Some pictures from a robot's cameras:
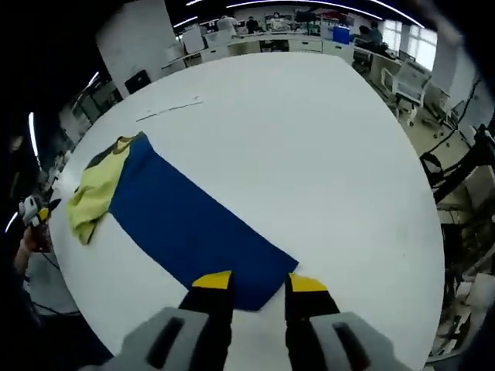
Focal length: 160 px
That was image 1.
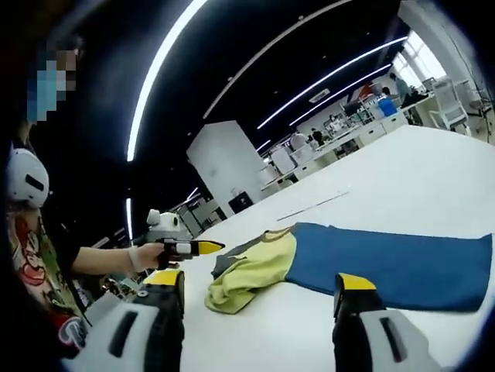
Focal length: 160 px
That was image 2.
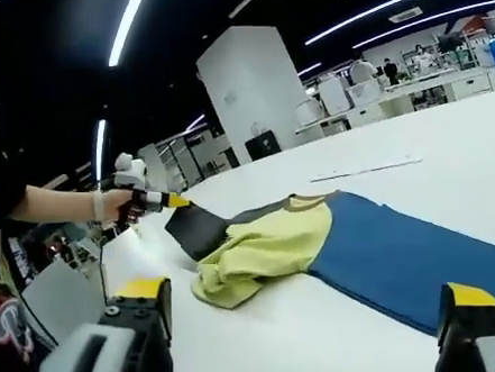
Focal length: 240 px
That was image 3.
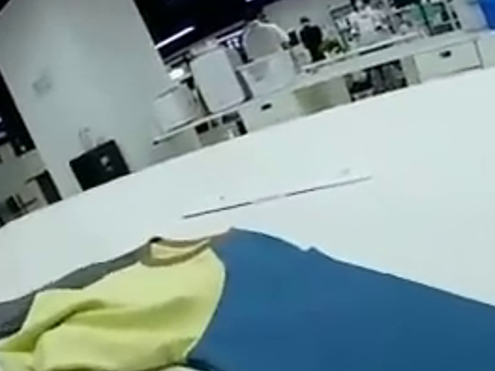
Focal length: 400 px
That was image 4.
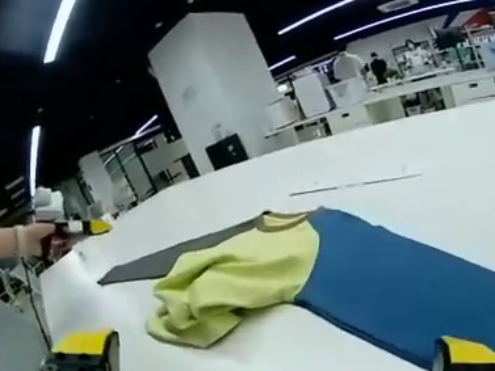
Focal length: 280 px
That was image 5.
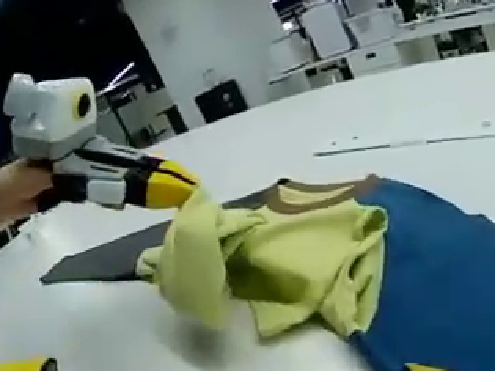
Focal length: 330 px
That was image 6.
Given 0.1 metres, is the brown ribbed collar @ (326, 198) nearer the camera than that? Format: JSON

{"value": false}

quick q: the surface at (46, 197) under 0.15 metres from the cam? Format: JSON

{"value": false}

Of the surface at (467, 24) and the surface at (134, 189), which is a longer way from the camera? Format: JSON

{"value": "surface at (467, 24)"}

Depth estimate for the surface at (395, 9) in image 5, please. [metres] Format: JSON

{"value_m": 4.572}

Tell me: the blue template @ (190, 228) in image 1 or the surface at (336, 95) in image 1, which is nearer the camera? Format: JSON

{"value": "blue template @ (190, 228) in image 1"}

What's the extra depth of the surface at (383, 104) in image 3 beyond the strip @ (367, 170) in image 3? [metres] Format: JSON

{"value_m": 1.585}

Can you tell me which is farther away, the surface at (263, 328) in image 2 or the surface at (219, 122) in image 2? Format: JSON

{"value": "surface at (219, 122) in image 2"}

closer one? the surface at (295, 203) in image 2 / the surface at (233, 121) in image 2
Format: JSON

{"value": "surface at (295, 203) in image 2"}

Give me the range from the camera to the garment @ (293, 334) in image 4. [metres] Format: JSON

{"value_m": 0.240}

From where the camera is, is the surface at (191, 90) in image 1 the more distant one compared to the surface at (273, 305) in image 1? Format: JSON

{"value": true}

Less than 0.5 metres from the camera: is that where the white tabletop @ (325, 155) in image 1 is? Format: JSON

{"value": true}

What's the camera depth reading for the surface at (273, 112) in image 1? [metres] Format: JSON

{"value_m": 0.262}

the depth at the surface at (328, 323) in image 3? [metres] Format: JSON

{"value_m": 0.176}

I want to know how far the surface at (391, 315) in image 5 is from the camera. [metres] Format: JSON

{"value_m": 0.180}

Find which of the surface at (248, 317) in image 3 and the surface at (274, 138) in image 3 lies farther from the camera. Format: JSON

{"value": "surface at (274, 138) in image 3"}

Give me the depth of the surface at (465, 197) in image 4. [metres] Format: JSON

{"value_m": 0.328}

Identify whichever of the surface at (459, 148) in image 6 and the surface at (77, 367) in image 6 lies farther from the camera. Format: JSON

{"value": "surface at (459, 148) in image 6"}

